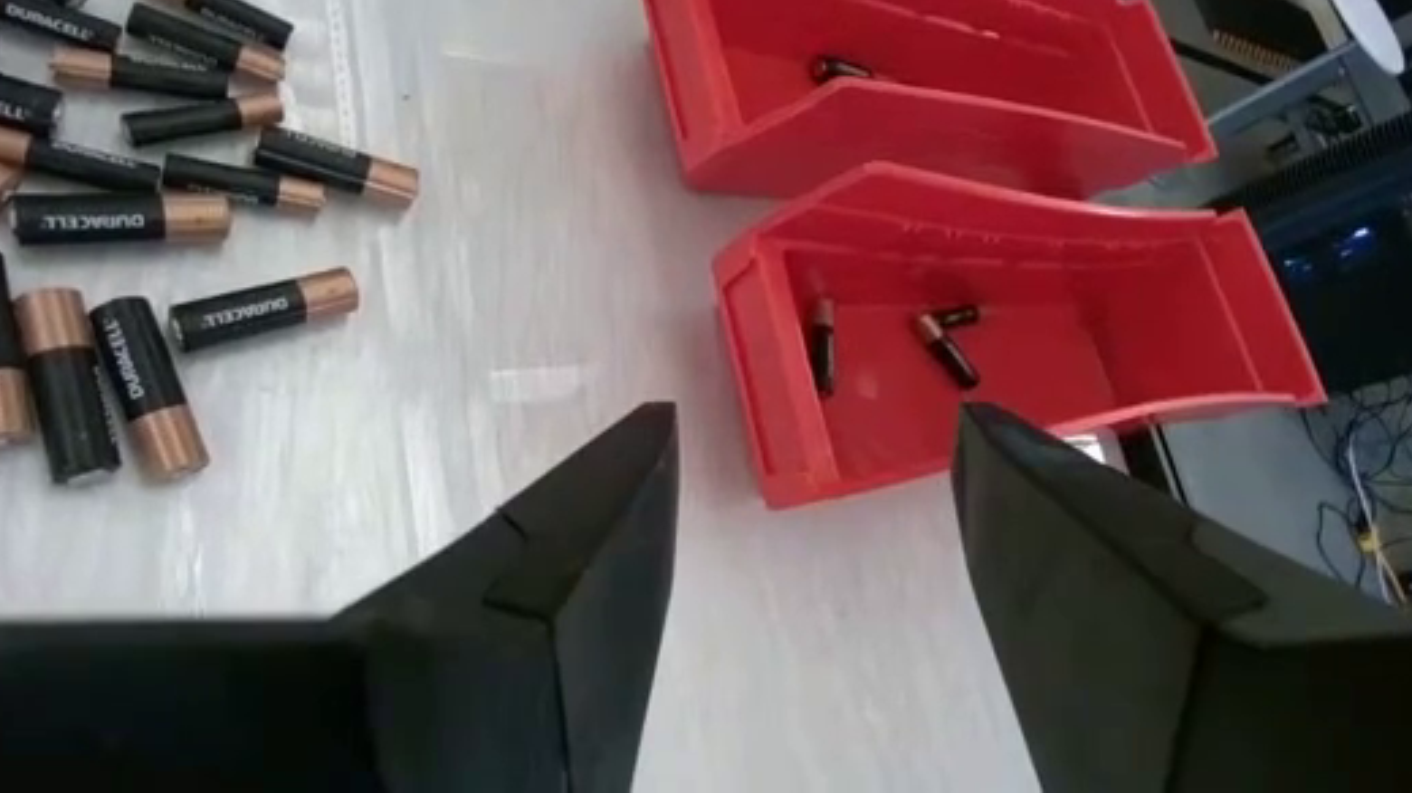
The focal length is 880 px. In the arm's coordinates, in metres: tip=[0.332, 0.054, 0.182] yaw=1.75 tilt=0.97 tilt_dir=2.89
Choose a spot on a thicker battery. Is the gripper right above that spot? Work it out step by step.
Thicker battery: pixel (128, 332)
Spot straight below the gripper: (431, 628)
Error right in the picture ≈ -0.093 m
Error up in the picture ≈ 0.064 m
Picture right, in the arm's axes = (cos(yaw), sin(yaw)) = (cos(1.75), sin(1.75)) = (-0.178, 0.984)
Picture up, in the arm's axes = (-sin(yaw), cos(yaw)) = (-0.984, -0.178)
Move = error right × picture right + error up × picture up = -0.093 × (-0.178, 0.984) + 0.064 × (-0.984, -0.178) = (-0.046, -0.103) m
Target = tip + move = (0.332, 0.054) + (-0.046, -0.103) = (0.286, -0.049) m
Distance to move = √((-0.046)² + (-0.103)²) = 0.113 m
Lined up (within 0.02 m)? 0.113 ≥ 0.02, so no
